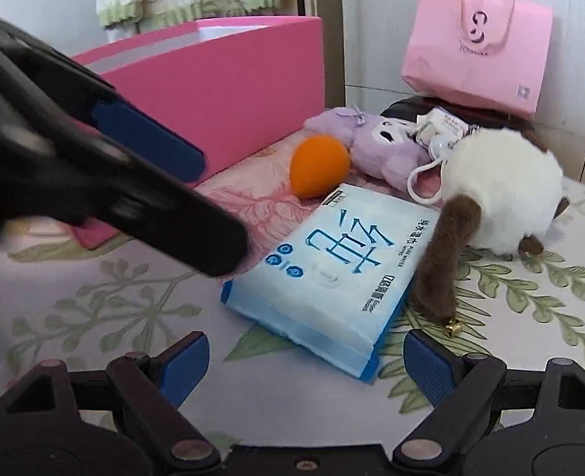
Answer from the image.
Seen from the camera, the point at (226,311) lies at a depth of 0.192 metres.
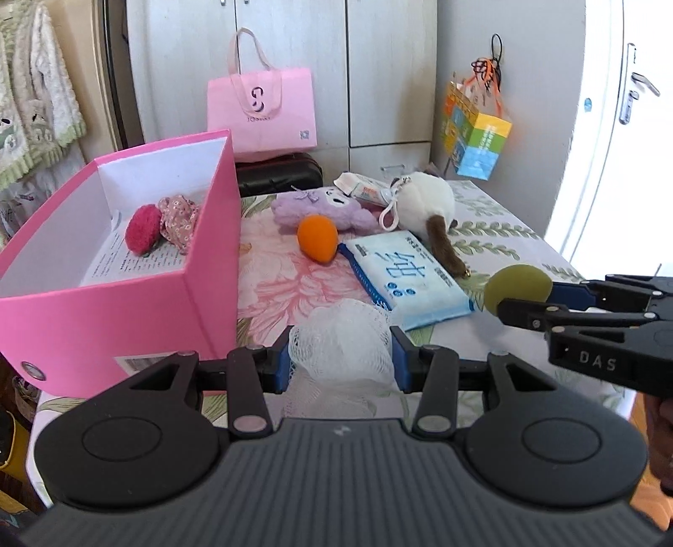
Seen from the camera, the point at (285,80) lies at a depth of 0.803 metres.
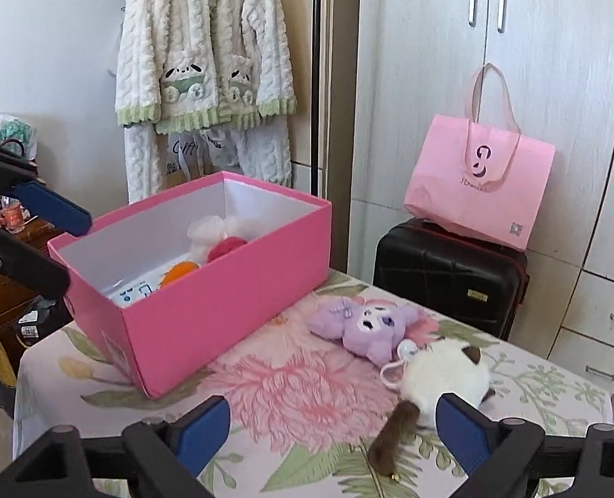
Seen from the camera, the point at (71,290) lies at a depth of 0.381 metres.
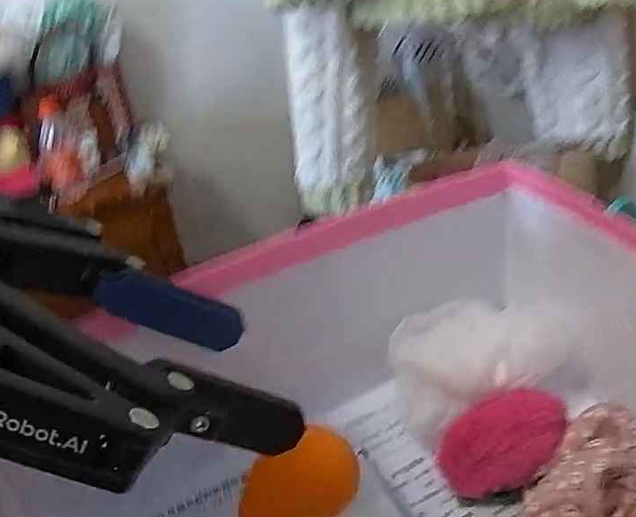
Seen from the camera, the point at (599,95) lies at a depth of 1.041 metres.
